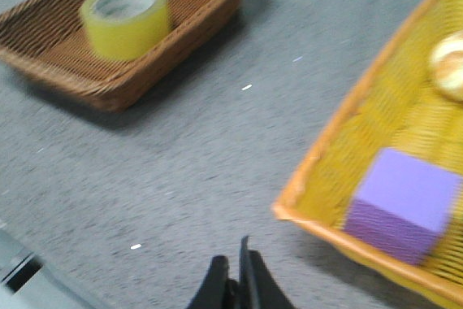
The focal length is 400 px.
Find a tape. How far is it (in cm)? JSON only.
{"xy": [125, 20], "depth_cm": 49.4}
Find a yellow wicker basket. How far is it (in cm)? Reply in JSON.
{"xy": [330, 176], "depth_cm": 33.4}
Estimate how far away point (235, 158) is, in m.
0.419
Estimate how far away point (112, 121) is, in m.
0.473
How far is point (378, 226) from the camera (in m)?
0.288
